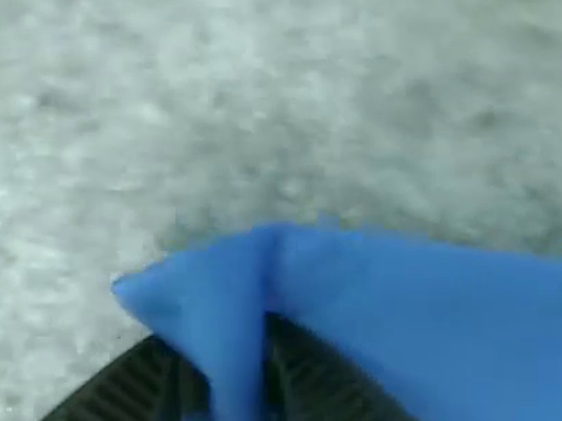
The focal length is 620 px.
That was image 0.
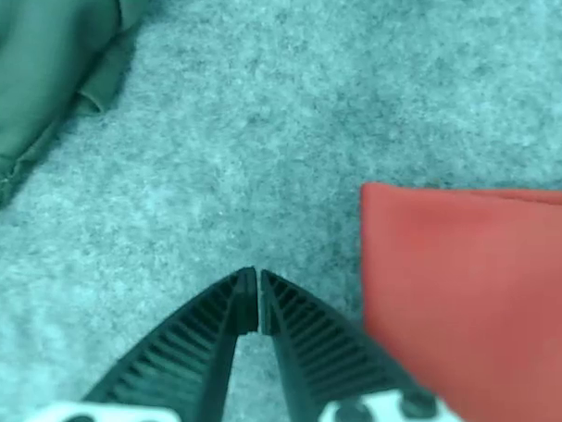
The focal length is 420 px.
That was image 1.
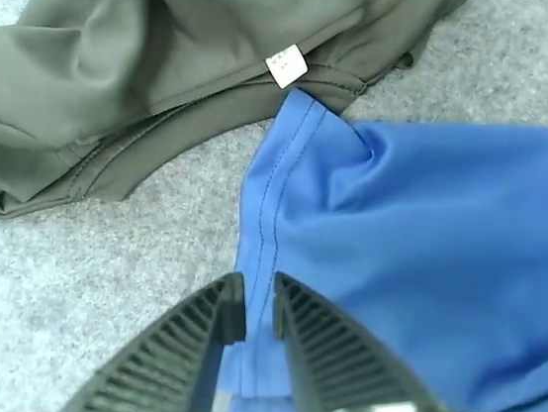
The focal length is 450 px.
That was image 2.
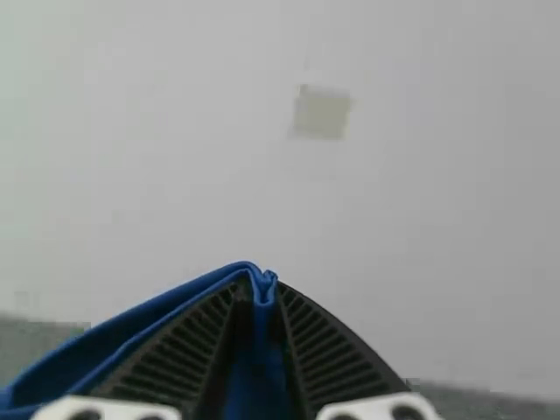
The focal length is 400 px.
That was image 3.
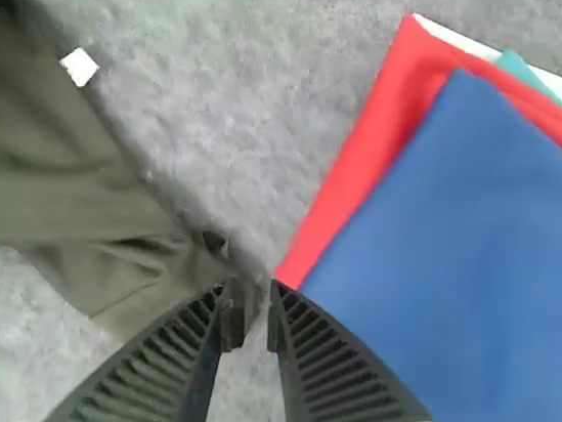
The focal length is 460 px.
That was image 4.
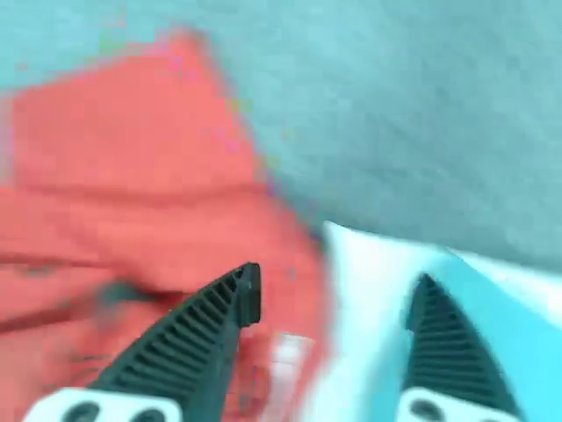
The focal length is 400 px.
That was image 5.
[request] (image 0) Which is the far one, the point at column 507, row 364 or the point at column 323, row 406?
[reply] The point at column 507, row 364
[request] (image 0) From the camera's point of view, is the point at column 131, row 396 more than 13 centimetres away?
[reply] No
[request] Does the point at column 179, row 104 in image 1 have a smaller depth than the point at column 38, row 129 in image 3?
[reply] Yes
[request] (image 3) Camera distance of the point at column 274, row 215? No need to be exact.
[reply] Around 48 centimetres
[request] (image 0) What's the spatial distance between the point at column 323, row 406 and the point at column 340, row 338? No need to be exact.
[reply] Around 3 centimetres
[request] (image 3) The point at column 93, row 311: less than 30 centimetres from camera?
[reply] No
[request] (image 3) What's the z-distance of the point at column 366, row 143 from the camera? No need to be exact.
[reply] Around 43 centimetres
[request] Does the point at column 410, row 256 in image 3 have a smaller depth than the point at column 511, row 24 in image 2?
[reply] No
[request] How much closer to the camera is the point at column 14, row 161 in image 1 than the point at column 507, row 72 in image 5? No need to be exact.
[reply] 8 centimetres
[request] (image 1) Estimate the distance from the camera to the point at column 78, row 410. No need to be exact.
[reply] Around 7 centimetres
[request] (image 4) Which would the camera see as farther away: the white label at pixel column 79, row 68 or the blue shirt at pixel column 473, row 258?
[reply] The white label
